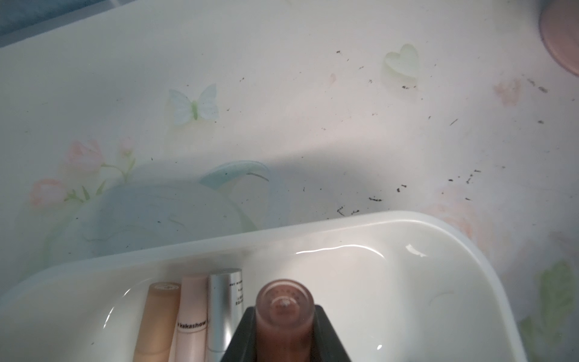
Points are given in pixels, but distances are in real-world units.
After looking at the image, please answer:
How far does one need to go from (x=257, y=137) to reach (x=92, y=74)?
0.505 feet

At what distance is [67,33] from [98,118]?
8.7cm

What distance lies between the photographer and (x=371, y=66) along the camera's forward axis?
0.624 feet

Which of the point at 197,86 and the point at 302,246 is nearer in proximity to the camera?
the point at 302,246

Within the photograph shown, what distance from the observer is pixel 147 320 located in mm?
130

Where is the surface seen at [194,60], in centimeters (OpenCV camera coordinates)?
(-8.0, -11.3, 18.4)

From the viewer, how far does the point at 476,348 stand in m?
0.108

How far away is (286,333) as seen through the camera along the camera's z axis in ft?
0.235

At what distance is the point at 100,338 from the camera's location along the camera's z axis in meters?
0.137

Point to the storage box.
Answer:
(345, 222)

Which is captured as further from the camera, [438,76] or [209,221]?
[438,76]

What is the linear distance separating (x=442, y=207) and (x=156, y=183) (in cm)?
23.7

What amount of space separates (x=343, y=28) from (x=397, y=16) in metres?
0.056

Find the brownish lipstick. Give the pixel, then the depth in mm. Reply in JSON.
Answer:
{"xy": [284, 329], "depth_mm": 72}

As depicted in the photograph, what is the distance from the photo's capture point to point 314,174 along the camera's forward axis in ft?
0.558

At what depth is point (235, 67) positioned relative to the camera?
0.184 metres

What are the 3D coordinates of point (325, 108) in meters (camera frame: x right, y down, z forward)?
(0.038, -0.071, 0.181)

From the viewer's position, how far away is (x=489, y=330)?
0.102 metres

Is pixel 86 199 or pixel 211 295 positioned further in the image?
pixel 86 199
